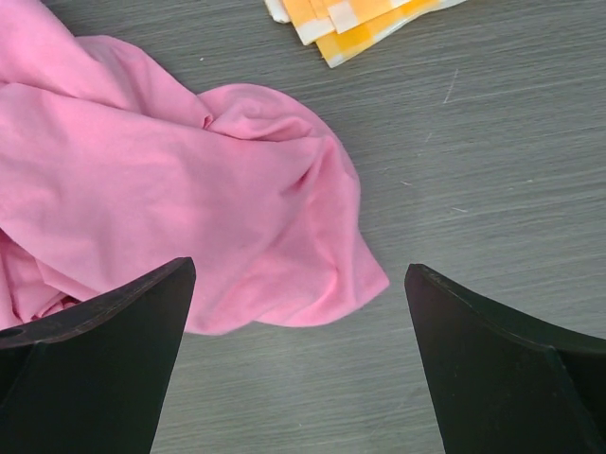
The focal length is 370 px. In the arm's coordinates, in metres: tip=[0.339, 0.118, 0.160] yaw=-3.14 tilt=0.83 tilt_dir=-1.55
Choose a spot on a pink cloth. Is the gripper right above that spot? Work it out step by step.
Pink cloth: pixel (131, 172)
Going straight down, the gripper lands at: (303, 245)
Error right in the picture: about -0.116 m
Error up in the picture: about 0.049 m
Picture right, in the arm's axes = (cos(yaw), sin(yaw)) = (cos(-3.14), sin(-3.14)) = (-1.000, -0.002)
Picture up, in the arm's axes = (-sin(yaw), cos(yaw)) = (0.002, -1.000)
Move = error right * picture right + error up * picture up = -0.116 * (-1.000, -0.002) + 0.049 * (0.002, -1.000) = (0.116, -0.049) m
Target = tip + move = (0.339, 0.118) + (0.116, -0.049) = (0.455, 0.069) m
Length of the move = sqrt(0.116^2 + (-0.049)^2) = 0.126 m
Lined up (within 0.02 m)? 0.126 >= 0.02, so no
